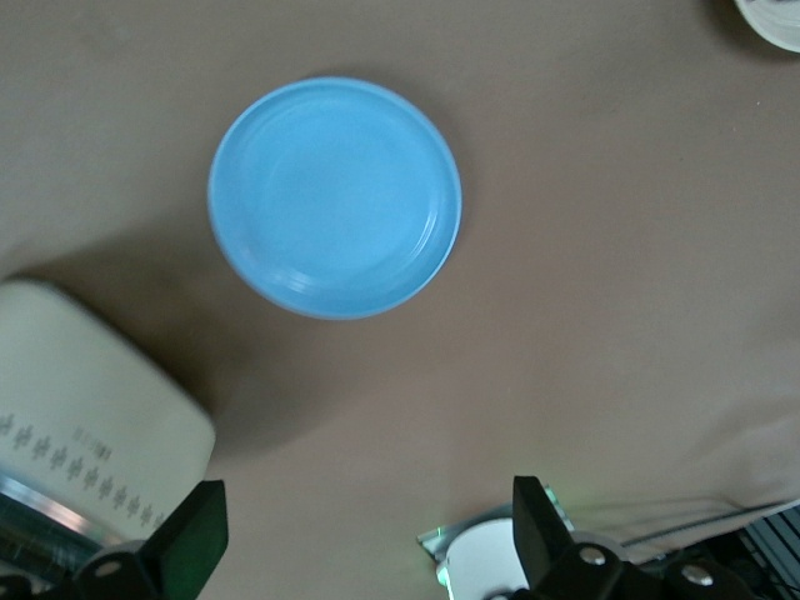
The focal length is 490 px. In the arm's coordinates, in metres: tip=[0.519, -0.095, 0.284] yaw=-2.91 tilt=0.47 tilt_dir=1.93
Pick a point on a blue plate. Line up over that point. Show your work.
Blue plate: at (334, 188)
Where the gripper would land: (366, 203)
Offset right in the image ≈ -0.025 m
Offset up in the image ≈ 0.014 m
Image right, in the arm's axes = (cos(yaw), sin(yaw)) = (cos(-2.91), sin(-2.91)) = (-0.973, -0.230)
Image up, in the arm's axes = (-sin(yaw), cos(yaw)) = (0.230, -0.973)
Move = offset right × image right + offset up × image up = -0.025 × (-0.973, -0.230) + 0.014 × (0.230, -0.973) = (0.028, -0.008) m
New position = tip + move = (0.519, -0.095) + (0.028, -0.008) = (0.547, -0.103) m
Distance to move = √(0.028² + (-0.008)²) = 0.029 m
Lined up already (within 0.02 m)? 0.029 ≥ 0.02, so no
